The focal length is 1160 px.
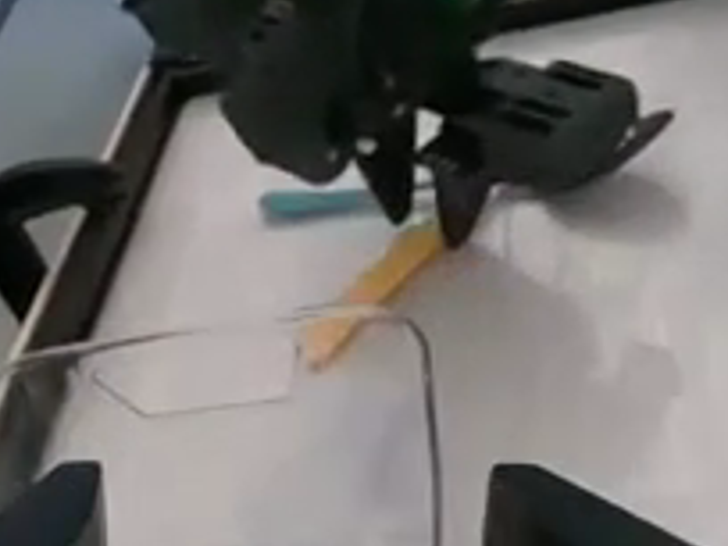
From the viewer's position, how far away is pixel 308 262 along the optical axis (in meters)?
0.542

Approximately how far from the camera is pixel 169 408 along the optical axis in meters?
0.497

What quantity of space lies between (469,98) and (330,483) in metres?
0.161

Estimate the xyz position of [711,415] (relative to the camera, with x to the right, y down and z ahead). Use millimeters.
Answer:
(119, 50, 422)

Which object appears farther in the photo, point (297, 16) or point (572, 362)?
point (572, 362)

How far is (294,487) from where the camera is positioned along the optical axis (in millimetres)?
447

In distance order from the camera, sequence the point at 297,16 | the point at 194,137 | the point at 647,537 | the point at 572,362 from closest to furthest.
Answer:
the point at 647,537
the point at 297,16
the point at 572,362
the point at 194,137

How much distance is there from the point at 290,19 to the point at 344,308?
0.171m

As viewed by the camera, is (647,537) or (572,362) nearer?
(647,537)

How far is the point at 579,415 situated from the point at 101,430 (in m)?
0.203

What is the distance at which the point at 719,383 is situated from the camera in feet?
1.415

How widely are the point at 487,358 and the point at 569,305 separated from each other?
0.040 meters

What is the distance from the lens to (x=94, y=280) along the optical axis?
56.6 cm

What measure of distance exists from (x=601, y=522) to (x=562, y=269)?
406mm

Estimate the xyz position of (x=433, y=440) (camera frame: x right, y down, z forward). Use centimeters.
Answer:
(2.5, 6.4, 44.8)

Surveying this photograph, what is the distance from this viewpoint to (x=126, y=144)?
63.2 centimetres

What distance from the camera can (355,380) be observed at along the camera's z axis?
1.578ft

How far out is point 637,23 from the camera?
1.990ft

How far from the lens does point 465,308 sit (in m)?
0.493

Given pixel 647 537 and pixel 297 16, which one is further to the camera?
pixel 297 16

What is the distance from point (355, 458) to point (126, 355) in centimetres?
13.8

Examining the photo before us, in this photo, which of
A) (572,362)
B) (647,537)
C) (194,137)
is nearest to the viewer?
(647,537)

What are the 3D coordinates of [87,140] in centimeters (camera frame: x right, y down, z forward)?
(-49.5, -23.5, 201.7)
